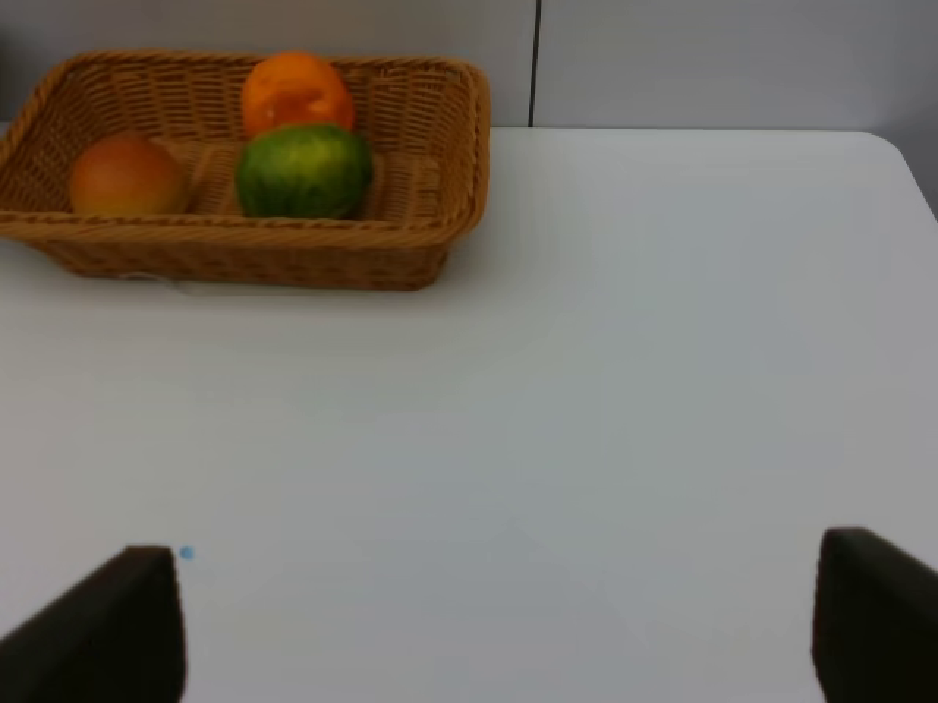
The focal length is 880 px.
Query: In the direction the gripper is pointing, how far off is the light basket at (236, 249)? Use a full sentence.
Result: The approach-axis offset between the TCP and the light basket at (236, 249) is 38.7 centimetres.
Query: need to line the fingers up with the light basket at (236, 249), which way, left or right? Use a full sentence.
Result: To bring the tool in line with the light basket at (236, 249), nudge it left.
